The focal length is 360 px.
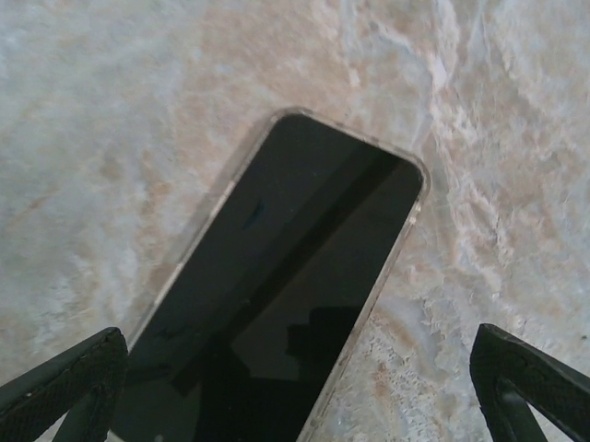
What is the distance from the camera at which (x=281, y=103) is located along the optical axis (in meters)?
0.174

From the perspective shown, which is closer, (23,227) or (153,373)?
(153,373)

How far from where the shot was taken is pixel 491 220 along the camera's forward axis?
0.148 meters

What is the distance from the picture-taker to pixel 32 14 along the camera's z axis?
0.685 feet

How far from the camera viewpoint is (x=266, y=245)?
14.5 centimetres

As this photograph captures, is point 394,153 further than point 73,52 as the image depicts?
No

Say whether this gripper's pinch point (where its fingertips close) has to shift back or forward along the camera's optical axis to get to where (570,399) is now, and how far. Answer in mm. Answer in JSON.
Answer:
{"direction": "back", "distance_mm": 33}

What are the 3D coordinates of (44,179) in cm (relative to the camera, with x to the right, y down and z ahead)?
(-12.3, -2.2, 17.6)

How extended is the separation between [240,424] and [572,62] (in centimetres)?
21.1

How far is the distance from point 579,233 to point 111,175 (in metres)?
0.206

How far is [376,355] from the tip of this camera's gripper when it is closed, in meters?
0.055

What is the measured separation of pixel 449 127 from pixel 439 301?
3.06 inches

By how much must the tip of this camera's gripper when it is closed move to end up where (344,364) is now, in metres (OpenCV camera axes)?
(0.017, 0.018, 0.035)

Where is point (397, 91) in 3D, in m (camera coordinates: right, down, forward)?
(0.049, -0.062, 0.170)

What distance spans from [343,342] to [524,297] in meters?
0.073

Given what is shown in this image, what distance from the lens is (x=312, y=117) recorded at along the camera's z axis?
0.522 ft

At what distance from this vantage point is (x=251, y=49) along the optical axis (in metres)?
0.185

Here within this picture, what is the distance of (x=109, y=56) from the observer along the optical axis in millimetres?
194

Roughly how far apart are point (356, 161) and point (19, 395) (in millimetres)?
128

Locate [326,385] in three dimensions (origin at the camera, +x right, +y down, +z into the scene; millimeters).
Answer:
(12, 58, 129)

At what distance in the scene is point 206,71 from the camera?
7.26 inches

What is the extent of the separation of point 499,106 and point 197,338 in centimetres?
16.4

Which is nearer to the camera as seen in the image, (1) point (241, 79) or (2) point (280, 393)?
(2) point (280, 393)

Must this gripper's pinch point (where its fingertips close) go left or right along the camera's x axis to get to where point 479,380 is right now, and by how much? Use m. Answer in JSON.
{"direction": "right", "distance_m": 0.046}

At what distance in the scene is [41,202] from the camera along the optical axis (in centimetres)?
17.3

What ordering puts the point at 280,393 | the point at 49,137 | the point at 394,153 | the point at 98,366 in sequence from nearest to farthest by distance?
the point at 98,366, the point at 280,393, the point at 394,153, the point at 49,137

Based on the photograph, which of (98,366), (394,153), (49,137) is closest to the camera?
(98,366)
